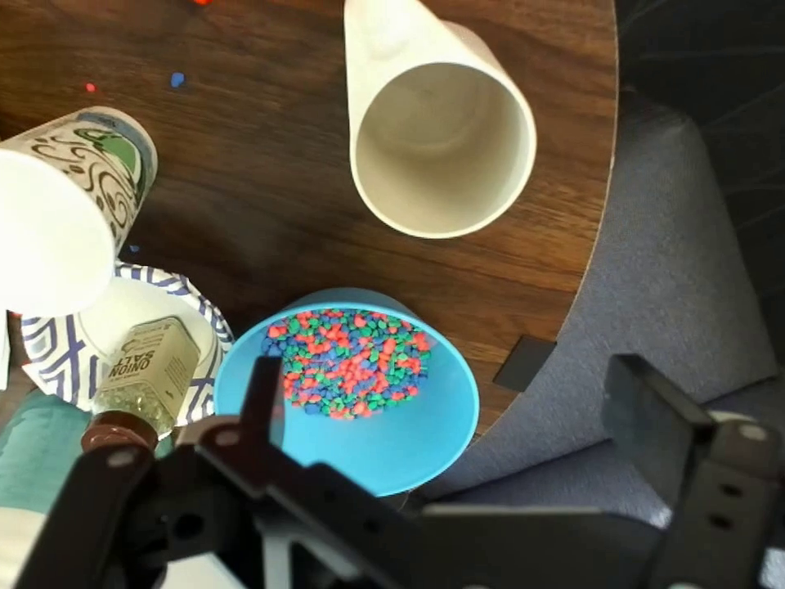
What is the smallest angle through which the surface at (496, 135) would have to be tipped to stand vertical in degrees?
3

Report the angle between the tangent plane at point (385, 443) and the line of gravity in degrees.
18

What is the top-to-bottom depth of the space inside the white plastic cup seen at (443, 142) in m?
0.10

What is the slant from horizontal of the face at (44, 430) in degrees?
79

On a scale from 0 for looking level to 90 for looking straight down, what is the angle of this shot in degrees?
56

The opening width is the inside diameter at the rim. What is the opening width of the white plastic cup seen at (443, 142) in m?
0.08

